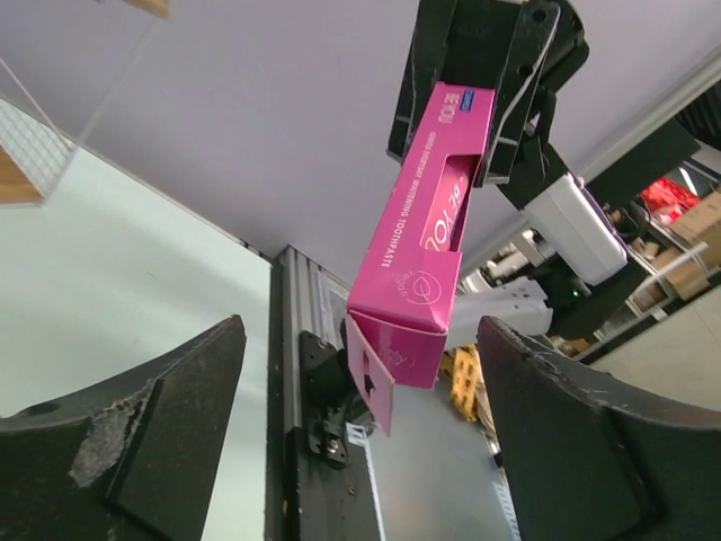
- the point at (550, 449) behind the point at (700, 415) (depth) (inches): 1.0
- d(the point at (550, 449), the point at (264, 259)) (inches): 26.5
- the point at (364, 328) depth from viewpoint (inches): 5.3
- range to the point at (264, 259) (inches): 28.8
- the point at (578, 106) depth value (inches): 28.8
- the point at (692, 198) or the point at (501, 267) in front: point at (501, 267)
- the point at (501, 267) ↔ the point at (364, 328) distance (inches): 57.4
